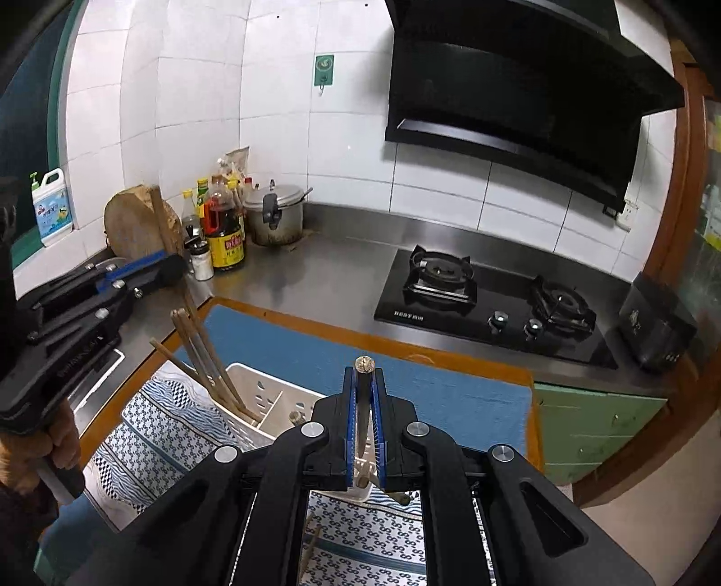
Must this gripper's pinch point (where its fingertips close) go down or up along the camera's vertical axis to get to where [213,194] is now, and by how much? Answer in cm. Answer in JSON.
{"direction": "up", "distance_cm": 36.4}

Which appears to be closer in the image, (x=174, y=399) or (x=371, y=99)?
(x=174, y=399)

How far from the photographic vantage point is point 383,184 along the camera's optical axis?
0.925m

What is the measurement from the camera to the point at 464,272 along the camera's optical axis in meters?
0.772

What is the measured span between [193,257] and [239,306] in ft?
0.794

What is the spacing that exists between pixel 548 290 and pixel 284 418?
0.859m

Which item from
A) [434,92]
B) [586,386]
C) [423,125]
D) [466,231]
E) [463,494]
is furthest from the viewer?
[466,231]

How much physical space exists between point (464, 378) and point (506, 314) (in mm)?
296

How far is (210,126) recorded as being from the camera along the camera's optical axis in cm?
75.1

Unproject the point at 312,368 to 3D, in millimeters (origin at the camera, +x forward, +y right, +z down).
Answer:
(479, -82, 110)

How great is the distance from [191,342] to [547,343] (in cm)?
77.5

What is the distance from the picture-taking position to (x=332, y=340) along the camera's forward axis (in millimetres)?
562

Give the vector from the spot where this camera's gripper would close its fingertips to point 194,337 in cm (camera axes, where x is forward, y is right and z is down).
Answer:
(9.5, -15.3, -0.8)

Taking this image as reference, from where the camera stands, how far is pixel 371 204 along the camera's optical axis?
98.1cm

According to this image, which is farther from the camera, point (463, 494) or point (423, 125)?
point (423, 125)

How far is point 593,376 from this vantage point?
1.717 feet

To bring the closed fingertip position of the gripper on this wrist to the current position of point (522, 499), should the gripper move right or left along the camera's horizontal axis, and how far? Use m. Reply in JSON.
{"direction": "right", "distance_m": 0.040}

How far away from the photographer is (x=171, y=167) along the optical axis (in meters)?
0.662

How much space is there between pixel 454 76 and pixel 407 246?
0.640 metres

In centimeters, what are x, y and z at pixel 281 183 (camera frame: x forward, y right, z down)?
(101.3, -31.2, -49.9)

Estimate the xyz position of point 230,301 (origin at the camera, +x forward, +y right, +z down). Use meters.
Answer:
(0.660, -0.330, -0.013)

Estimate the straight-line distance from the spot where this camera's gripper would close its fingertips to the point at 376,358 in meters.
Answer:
0.377

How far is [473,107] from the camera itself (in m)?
0.622

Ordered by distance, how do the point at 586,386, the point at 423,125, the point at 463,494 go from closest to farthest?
the point at 463,494 → the point at 586,386 → the point at 423,125

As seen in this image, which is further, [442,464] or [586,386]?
[586,386]

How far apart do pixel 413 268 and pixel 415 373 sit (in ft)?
1.305

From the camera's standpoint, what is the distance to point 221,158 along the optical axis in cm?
83.5
